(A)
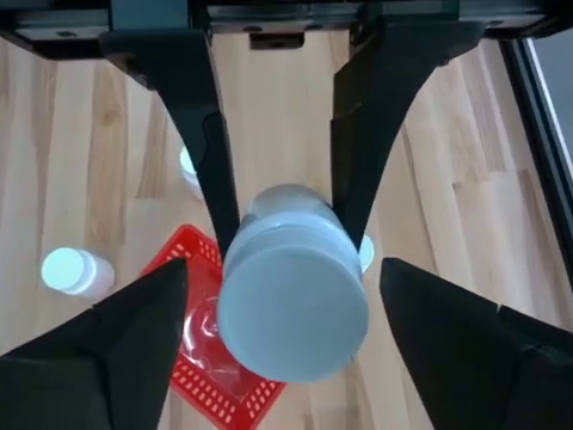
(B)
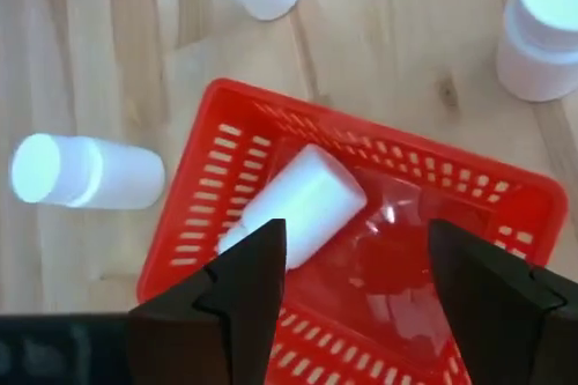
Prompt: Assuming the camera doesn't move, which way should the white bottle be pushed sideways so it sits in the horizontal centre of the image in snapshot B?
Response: right

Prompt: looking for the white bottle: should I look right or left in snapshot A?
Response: left

